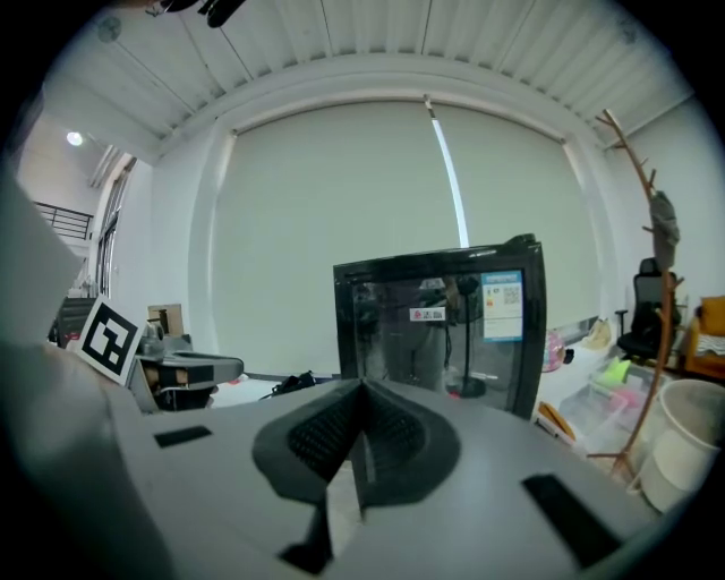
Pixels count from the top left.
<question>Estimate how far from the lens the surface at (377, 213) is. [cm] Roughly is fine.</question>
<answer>97</answer>
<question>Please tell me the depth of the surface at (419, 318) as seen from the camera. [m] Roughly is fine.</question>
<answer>0.28</answer>
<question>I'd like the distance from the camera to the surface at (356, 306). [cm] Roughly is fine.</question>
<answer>33</answer>
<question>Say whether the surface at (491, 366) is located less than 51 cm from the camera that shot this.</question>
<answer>yes</answer>
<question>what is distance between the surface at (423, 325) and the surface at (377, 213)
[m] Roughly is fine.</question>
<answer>0.87</answer>
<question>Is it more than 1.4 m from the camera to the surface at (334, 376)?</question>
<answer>no</answer>
